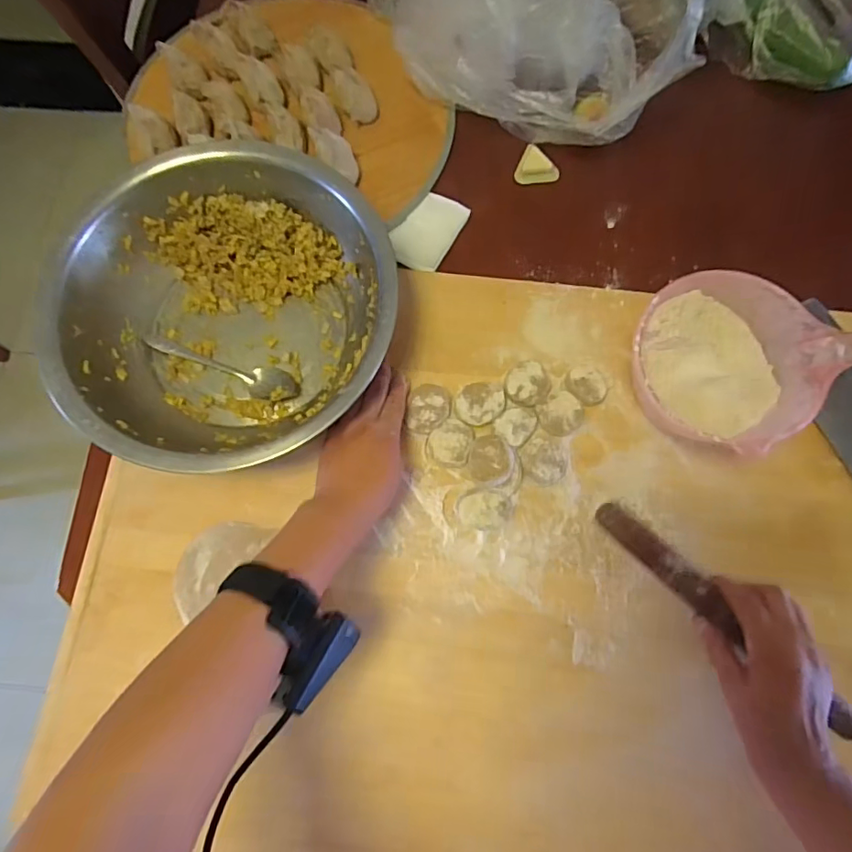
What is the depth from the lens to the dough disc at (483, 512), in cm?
48.1
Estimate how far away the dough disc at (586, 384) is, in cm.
51.1
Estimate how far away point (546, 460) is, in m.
0.482
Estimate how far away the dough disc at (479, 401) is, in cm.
50.9
